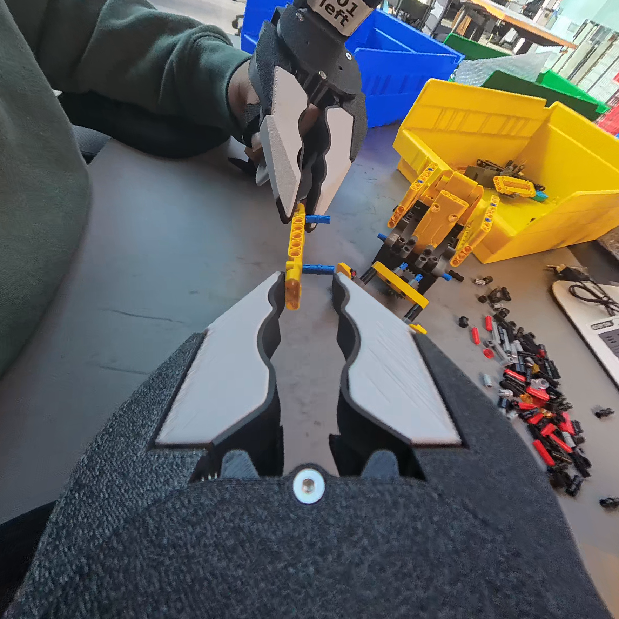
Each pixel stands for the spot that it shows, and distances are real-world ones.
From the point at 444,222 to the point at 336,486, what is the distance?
0.750ft

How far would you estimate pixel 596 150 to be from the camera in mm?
402

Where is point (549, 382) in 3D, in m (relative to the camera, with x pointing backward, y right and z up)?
(-0.236, 0.201, -0.061)

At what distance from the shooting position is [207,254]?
230mm

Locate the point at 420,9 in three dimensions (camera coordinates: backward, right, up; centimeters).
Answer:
(-178.2, 71.9, 194.3)

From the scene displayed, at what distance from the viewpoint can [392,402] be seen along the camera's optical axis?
72mm

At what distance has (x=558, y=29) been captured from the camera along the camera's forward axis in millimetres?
3917

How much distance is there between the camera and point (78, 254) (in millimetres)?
202

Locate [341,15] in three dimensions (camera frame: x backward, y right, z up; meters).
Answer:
(-0.197, 0.023, 0.209)

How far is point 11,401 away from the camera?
5.73 inches

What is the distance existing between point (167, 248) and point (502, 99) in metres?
0.472

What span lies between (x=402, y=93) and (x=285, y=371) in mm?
475

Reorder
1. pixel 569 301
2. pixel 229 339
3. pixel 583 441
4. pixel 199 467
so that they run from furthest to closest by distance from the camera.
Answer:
pixel 569 301 > pixel 583 441 > pixel 229 339 > pixel 199 467

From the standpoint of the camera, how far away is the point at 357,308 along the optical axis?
107 millimetres

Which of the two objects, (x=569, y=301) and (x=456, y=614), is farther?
(x=569, y=301)

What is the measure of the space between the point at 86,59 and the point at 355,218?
28.9 centimetres

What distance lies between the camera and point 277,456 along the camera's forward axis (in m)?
0.161

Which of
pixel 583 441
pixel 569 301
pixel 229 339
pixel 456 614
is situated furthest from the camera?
pixel 569 301

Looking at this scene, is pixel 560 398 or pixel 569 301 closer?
pixel 560 398

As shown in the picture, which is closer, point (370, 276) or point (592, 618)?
point (592, 618)

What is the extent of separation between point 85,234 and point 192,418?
21.7 cm

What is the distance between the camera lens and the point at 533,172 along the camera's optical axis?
47.1 centimetres

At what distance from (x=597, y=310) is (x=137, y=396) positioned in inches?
17.26
